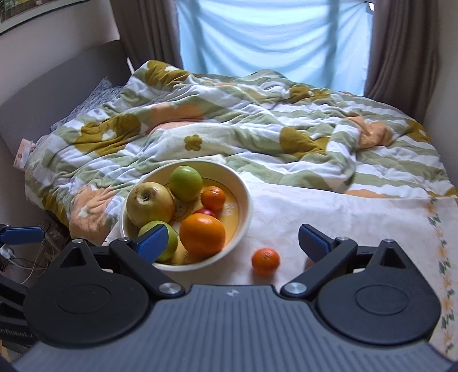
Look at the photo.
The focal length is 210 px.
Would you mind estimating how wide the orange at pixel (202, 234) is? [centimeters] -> Around 5.4 cm across.
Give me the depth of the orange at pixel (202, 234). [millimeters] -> Roughly 234 mm from the viewpoint.
